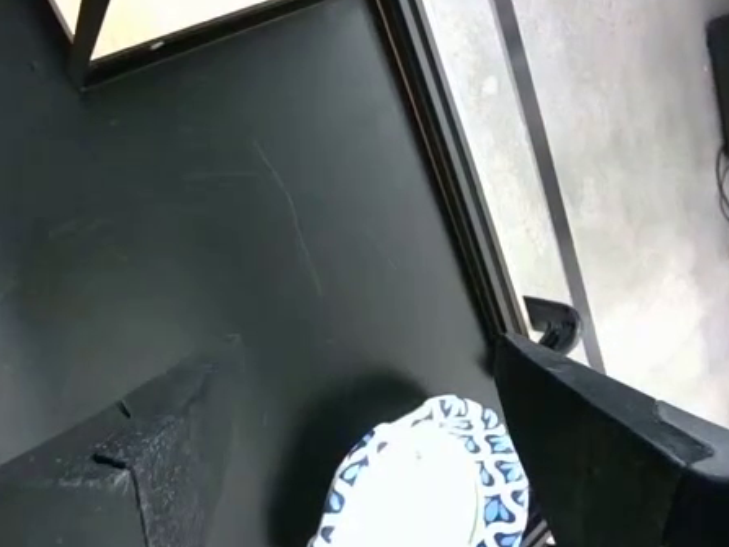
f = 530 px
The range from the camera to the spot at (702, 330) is 245.1 centimetres.
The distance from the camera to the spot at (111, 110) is 27.5 centimetres.
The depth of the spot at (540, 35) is 169.4 centimetres.
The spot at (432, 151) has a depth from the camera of 39.4 centimetres.
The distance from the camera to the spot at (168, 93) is 29.1 centimetres.
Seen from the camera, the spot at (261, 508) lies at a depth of 34.1 centimetres.
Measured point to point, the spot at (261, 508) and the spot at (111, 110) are 25.8 centimetres apart.
